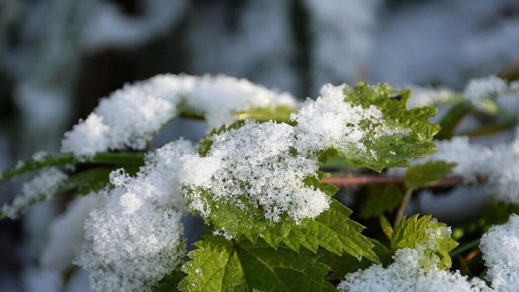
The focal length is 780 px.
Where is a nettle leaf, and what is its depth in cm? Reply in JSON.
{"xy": [292, 231], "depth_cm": 18.5}
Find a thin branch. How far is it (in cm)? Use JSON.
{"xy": [389, 180], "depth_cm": 22.8}
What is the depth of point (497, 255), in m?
0.186
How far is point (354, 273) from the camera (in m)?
0.186
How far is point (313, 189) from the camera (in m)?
0.187
